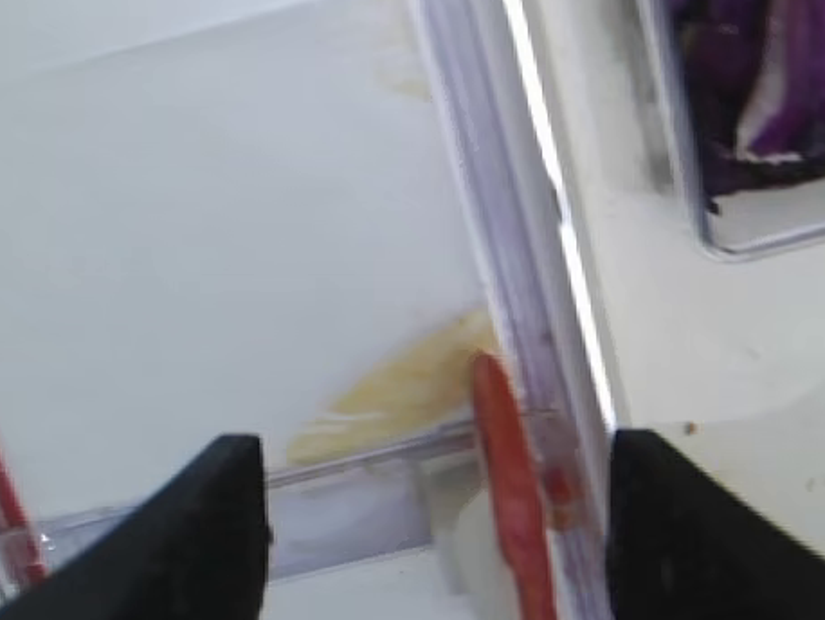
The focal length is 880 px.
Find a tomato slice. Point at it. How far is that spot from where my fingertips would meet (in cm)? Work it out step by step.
Where the fingertips would meet: pixel (439, 496), depth: about 12.1 cm
Tomato slice: pixel (516, 494), depth: about 22.1 cm
Forward = object depth - fingertip depth = 22.1 - 12.1 = 10.0 cm
Right of the fingertips: about 2.0 cm
Down from the fingertips: about 2.3 cm
Total distance = sqrt(forward^2 + right^2 + down^2) = sqrt(10.0^2 + 2.0^2 + 2.3^2) = 10.5 cm
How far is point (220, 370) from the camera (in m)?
0.259
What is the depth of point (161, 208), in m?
0.246
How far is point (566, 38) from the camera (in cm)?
23.6
